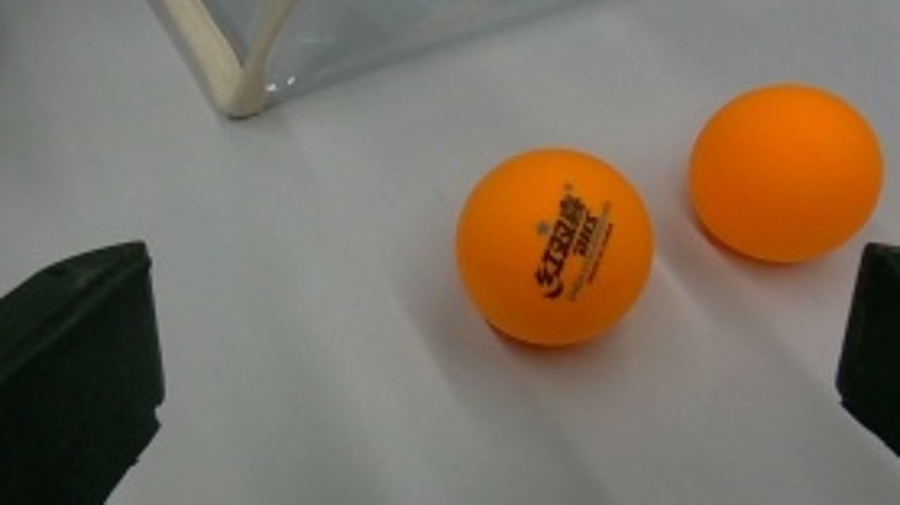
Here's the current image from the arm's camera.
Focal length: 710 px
The span of the orange ball seen at <551, 231> from edge to edge is 0.037 m.
The depth of the orange ball seen at <551, 231> is 0.126 m.
